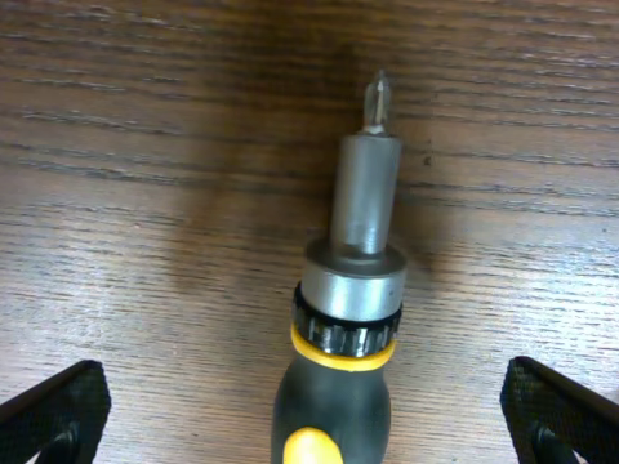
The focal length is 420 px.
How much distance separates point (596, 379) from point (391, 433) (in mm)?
63

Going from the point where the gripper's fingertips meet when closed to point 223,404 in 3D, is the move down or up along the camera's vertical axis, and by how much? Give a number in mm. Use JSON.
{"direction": "down", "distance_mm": 20}

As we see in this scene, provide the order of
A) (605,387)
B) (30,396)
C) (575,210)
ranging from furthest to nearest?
(605,387) → (575,210) → (30,396)

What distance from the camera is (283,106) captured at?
0.090 metres

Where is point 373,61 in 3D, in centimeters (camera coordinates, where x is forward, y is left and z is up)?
(8.5, -1.3, 3.5)

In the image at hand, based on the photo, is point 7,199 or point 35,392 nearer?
point 35,392

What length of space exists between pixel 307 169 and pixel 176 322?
5.8 centimetres

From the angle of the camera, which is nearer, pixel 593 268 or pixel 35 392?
pixel 35 392

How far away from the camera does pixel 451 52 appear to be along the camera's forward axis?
0.275ft

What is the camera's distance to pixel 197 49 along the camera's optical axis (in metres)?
0.085

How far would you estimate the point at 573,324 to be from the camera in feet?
0.368

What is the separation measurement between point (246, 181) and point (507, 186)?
60 millimetres

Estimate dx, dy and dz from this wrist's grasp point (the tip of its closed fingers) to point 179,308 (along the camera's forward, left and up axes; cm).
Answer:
(2.0, 3.5, 1.3)

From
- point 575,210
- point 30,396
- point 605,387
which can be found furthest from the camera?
point 605,387

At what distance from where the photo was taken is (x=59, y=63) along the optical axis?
0.286 feet

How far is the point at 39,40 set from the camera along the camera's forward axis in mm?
85

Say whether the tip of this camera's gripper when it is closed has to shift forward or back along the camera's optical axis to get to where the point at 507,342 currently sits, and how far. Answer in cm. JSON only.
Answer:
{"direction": "forward", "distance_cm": 2.1}

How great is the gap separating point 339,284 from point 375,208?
17mm

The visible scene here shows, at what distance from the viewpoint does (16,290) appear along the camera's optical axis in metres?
0.114

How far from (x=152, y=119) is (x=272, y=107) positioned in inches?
1.05

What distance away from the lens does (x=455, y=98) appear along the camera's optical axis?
8.8 centimetres

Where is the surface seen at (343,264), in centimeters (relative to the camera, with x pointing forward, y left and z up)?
(8.4, -0.7, -0.7)

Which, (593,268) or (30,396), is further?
(593,268)

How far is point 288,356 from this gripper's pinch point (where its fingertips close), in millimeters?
27

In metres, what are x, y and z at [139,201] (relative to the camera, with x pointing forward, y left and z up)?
(0.101, 0.041, 0.007)

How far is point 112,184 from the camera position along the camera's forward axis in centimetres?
9.9

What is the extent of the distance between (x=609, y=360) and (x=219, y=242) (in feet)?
0.372
